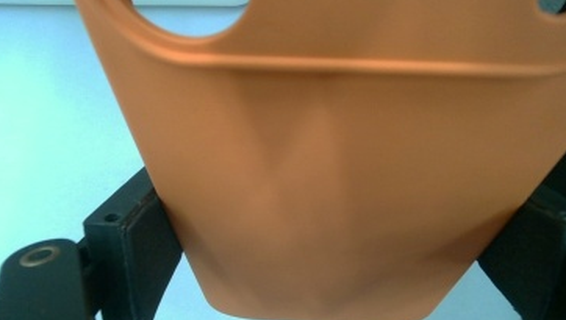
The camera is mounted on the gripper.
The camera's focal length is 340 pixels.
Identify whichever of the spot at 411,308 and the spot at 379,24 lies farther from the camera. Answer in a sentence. It's the spot at 411,308.
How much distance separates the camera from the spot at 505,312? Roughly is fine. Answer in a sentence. It's 6 inches away.
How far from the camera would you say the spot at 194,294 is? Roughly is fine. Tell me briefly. 6 inches.
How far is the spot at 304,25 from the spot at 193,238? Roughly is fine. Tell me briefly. ~2 inches
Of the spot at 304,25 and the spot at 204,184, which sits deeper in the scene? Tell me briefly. The spot at 204,184, I'd say.
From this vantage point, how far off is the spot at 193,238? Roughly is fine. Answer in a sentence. The depth is 3 inches.
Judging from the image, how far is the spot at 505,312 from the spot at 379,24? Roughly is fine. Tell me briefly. Estimated: 7 inches.
